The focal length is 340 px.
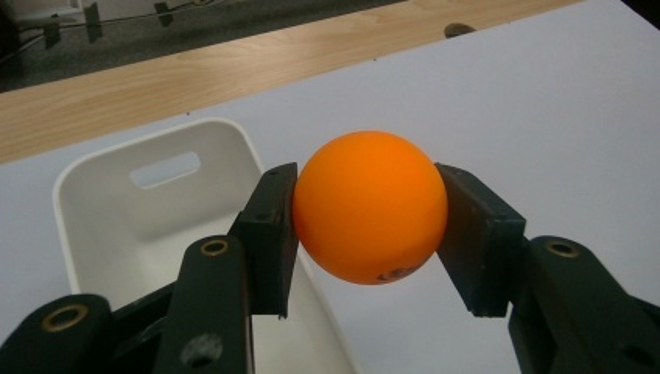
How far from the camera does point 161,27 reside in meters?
1.332

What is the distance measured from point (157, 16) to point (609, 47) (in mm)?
1499

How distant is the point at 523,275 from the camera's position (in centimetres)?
7.2

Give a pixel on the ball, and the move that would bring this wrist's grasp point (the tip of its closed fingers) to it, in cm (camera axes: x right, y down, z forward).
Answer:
[369, 208], offset (-0.1, 0.3, -3.3)

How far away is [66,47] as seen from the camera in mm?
1240

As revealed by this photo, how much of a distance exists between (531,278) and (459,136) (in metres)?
0.285

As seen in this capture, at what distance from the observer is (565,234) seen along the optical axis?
29.1 centimetres

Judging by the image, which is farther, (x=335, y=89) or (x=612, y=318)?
(x=335, y=89)

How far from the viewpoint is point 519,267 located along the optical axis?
7.4 cm

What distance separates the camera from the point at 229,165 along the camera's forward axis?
22.6 cm

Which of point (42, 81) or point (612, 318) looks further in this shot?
point (42, 81)

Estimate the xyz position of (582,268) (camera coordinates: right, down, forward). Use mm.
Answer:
(48, 15, 63)

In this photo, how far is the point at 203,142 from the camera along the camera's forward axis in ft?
0.665

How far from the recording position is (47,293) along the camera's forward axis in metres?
0.227

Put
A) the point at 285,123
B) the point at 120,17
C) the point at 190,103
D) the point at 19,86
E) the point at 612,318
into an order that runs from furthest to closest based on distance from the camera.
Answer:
the point at 120,17 → the point at 19,86 → the point at 190,103 → the point at 285,123 → the point at 612,318

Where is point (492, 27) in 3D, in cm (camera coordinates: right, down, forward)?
(22.1, -21.7, 45.5)

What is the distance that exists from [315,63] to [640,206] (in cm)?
35.4

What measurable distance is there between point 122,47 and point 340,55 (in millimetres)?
1234
